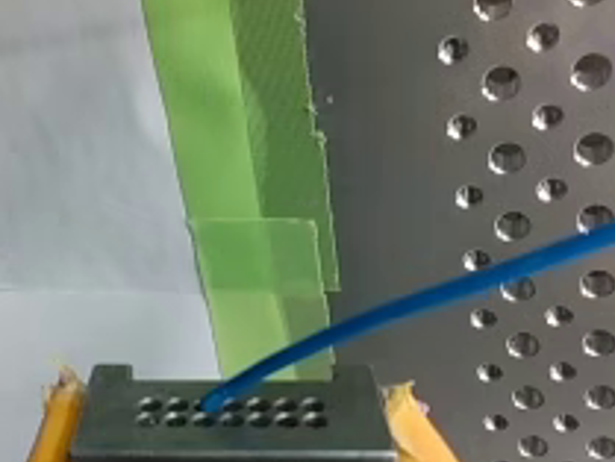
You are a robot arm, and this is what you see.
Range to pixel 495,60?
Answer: 22.3 cm.
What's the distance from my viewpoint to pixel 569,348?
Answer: 26.3 cm.
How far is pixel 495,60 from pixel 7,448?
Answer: 25.1 cm.
